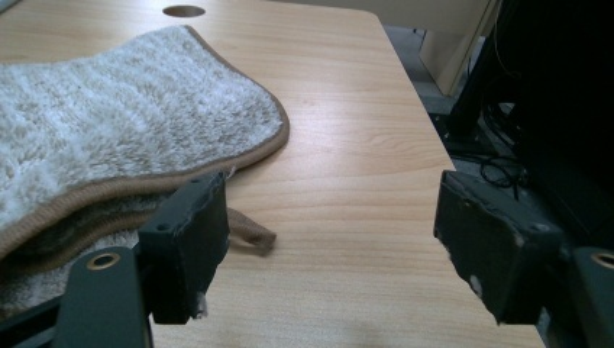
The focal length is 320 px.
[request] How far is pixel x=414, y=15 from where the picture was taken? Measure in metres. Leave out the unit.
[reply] 1.45
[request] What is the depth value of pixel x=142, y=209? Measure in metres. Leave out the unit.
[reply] 0.14
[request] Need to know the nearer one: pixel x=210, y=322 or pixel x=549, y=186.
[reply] pixel x=210, y=322
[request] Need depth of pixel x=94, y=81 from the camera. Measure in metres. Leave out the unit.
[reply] 0.19
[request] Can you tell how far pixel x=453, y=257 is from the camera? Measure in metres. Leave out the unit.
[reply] 0.09
